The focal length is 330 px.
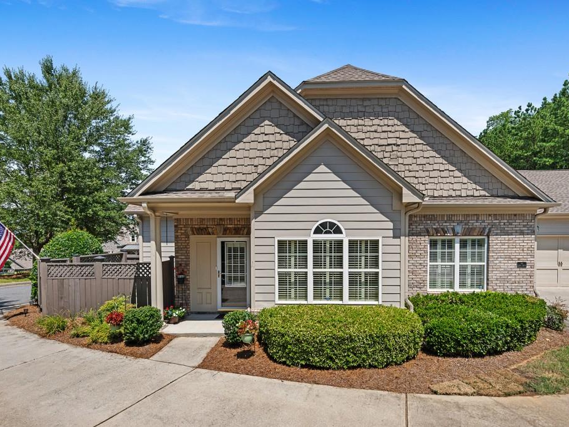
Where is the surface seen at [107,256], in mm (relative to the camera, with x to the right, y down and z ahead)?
(-6554, 1594, 12638)

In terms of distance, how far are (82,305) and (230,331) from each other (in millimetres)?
5502

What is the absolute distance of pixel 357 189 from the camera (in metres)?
8.37

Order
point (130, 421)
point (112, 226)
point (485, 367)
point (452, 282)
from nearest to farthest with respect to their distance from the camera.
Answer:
1. point (130, 421)
2. point (485, 367)
3. point (452, 282)
4. point (112, 226)

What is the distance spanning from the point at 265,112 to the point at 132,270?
613 centimetres

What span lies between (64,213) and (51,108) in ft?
25.6

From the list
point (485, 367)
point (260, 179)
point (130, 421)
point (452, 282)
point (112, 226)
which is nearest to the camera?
point (130, 421)

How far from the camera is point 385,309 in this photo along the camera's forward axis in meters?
7.66

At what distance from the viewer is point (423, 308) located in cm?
837

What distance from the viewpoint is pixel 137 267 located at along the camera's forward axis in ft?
32.9

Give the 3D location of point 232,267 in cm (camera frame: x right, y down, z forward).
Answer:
(-160, 169, 1048)

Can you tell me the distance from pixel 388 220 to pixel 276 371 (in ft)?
14.5

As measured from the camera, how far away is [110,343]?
8273 millimetres

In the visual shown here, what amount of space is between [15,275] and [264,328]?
27.5m

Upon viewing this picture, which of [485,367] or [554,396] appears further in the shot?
[485,367]

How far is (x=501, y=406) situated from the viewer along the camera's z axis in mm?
5153

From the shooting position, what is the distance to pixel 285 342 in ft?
22.0

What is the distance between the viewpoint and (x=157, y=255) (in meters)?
9.26

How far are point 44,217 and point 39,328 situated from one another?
15.6 meters

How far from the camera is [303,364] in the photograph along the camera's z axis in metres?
6.63

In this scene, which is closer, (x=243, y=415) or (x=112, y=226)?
(x=243, y=415)

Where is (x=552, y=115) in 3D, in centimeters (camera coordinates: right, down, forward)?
(2702, -983, 3270)

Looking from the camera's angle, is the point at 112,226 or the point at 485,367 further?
the point at 112,226
